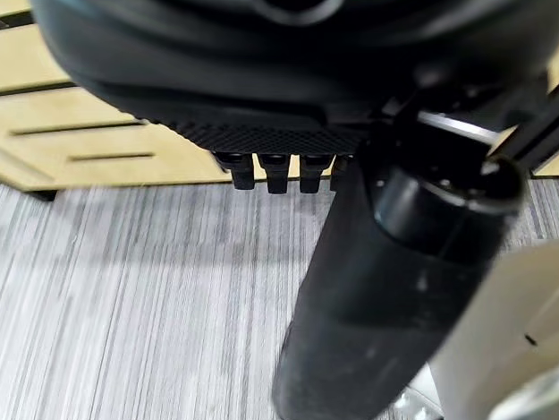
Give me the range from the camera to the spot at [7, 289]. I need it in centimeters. Looks like 76 cm.
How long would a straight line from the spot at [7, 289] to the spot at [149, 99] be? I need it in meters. Estimated: 1.03 m.
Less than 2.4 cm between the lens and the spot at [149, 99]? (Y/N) N
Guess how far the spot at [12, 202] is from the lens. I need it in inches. It's roughly 35 in from the lens.
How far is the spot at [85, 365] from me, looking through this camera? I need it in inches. Estimated at 25 in.
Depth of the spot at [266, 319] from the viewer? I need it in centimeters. I'd estimate 59 cm.
